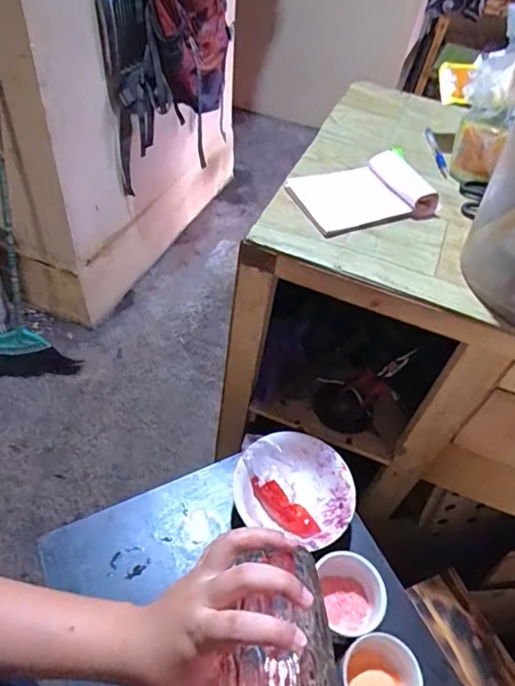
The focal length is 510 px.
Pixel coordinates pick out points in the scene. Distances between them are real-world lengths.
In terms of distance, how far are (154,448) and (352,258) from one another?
1.028 meters

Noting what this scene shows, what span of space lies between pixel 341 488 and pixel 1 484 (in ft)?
3.508

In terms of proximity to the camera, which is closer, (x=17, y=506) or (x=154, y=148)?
(x=17, y=506)

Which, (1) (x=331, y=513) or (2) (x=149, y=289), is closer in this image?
(1) (x=331, y=513)

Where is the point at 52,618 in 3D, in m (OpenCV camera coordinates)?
(-0.145, 0.195, 0.366)

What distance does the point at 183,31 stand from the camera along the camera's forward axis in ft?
4.448

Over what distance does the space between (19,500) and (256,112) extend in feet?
7.251

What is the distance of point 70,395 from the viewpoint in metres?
1.548

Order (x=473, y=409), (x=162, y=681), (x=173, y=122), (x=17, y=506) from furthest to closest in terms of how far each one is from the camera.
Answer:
1. (x=173, y=122)
2. (x=17, y=506)
3. (x=473, y=409)
4. (x=162, y=681)

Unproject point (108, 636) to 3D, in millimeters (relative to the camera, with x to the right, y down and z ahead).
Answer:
(-104, 205, 363)

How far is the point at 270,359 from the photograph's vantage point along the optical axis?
32.15 inches

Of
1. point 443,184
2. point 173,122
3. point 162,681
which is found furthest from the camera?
point 173,122

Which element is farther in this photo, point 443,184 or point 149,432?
point 149,432

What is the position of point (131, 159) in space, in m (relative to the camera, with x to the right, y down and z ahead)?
(-0.383, -0.558, 1.517)

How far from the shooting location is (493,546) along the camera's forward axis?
0.949 m

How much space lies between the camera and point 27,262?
1.496 meters

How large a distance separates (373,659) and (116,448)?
3.353 ft

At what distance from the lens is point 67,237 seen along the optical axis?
1.457 meters

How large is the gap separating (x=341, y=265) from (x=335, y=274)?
1.4 cm

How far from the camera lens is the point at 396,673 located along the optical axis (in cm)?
57.8

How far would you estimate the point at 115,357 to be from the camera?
1.638m

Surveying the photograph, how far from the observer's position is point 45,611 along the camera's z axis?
0.370m

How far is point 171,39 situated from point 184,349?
0.914m
